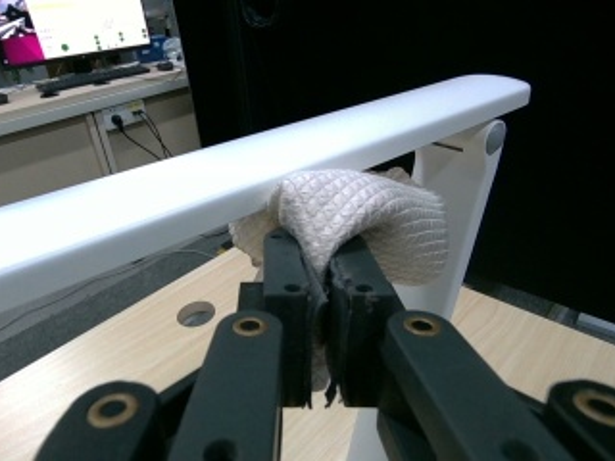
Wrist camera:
Depth reading at the head bar @ (158, 210)?
[1] 0.550 meters
[2] 0.315 meters
[3] 0.181 meters
[4] 0.104 meters
[4]
Going by depth from the camera, is the spot at pixel (179, 310) the nearer one relative to the spot at pixel (327, 275)?
[1] Yes
[2] No
[2]
In this photo, does the cloth @ (369, 218) lie less than 0.2 meters from the point the shot was taken from?
[1] No
[2] Yes
[2]
is the spot at pixel (491, 150) more distant from the lens than the spot at pixel (379, 327)
[1] Yes
[2] No
[1]
Can you estimate how far the head bar @ (158, 210) is from the cloth @ (369, 218)?
[1] 0.053 meters
[2] 0.089 meters
[3] 0.256 meters
[4] 0.151 meters
[1]
